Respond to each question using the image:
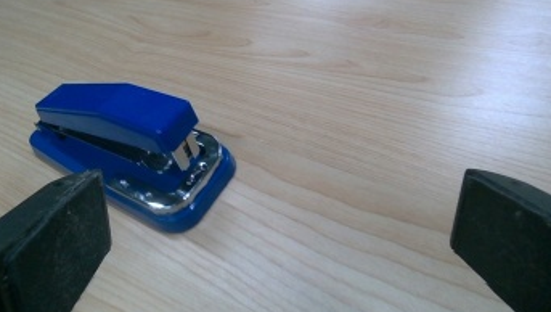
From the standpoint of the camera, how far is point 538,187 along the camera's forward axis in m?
0.176

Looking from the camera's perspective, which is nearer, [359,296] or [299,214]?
[359,296]

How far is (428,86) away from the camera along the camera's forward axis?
0.231 meters

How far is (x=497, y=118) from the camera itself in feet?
0.684

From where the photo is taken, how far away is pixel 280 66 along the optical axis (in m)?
0.259

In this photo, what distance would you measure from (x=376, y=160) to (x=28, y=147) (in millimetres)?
224

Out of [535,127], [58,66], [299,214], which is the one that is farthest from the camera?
[58,66]

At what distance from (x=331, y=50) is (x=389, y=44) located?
0.042 m

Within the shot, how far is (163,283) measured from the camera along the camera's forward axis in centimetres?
15.6

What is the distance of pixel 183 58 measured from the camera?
27.8 centimetres

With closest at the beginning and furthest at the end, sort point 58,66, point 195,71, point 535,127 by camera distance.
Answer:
point 535,127 < point 195,71 < point 58,66

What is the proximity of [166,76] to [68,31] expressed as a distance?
0.148 metres

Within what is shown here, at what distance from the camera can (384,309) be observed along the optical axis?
5.64 inches

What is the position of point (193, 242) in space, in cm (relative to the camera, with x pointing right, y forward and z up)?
(-4.1, 16.9, -4.2)

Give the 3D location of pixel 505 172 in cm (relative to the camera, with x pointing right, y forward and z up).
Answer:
(11.5, 18.3, -0.9)

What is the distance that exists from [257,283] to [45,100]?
16.3cm

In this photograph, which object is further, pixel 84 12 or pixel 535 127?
pixel 84 12

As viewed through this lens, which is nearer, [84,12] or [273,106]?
[273,106]

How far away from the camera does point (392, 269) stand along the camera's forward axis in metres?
0.154

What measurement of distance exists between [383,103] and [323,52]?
0.069 m

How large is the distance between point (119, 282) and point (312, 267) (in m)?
0.090

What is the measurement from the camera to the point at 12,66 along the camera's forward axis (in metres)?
0.295

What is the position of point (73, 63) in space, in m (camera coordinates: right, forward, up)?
(-0.174, 0.288, 0.079)
